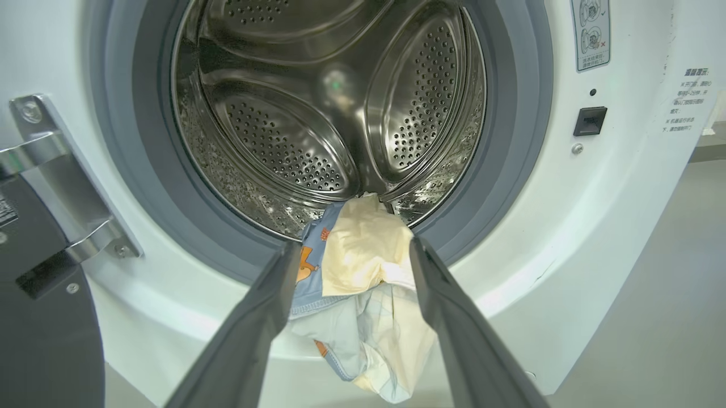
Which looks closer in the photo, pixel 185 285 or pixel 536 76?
pixel 536 76

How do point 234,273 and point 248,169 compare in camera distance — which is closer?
point 234,273

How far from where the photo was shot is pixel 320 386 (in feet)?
1.080

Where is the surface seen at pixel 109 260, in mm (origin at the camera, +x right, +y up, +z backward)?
(-213, -54, -227)

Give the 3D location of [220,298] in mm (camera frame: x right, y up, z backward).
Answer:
(-135, -99, -266)

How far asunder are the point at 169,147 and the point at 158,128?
20 mm

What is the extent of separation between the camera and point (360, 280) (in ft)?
0.789

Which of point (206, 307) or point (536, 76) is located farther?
point (206, 307)

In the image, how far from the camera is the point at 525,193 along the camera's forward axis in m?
0.234

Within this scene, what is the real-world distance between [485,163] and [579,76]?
90 mm

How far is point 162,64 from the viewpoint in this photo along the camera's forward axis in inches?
8.22

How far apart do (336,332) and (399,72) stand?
437 millimetres

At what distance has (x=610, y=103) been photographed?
0.196m

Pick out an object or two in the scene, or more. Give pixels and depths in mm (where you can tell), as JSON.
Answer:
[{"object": "hanging cloth", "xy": [363, 255], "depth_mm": 261}, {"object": "washing machine door", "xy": [39, 328]}]

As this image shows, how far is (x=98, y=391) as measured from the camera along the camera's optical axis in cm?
19.4

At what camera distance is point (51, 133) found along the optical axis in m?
0.169

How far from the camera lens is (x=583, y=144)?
0.211 metres

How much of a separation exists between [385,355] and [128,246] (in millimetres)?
257
